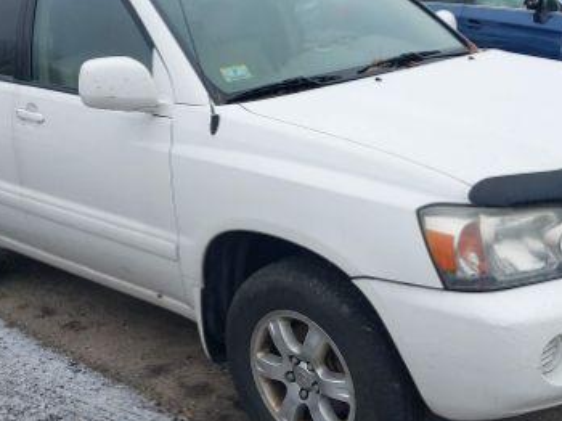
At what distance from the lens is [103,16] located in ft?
11.5

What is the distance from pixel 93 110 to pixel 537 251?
1.90 metres

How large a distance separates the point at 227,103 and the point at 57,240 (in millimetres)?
1329

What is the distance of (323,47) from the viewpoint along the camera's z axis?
3.44 m

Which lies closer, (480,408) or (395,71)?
(480,408)

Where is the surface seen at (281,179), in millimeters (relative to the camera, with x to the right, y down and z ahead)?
(3, -100, 2705)

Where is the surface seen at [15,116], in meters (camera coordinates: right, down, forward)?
(-1.22, -0.43, 3.89)

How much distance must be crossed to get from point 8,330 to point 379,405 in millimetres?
2471

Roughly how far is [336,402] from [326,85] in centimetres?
116

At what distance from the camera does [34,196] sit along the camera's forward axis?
12.9ft

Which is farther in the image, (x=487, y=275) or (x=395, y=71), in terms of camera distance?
(x=395, y=71)

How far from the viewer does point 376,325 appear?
8.46 ft

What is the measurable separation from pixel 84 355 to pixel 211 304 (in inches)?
42.5

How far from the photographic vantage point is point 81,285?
4893 millimetres

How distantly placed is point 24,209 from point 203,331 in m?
1.30

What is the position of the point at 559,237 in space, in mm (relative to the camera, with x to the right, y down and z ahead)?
(813, 77, 2429)

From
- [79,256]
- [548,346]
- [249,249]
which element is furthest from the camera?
[79,256]

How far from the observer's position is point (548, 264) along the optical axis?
2.41 meters

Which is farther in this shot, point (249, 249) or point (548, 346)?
point (249, 249)

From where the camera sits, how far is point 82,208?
11.9 ft

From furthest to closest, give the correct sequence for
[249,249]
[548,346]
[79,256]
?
[79,256] → [249,249] → [548,346]

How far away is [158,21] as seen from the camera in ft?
10.6

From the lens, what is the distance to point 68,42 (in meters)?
3.70
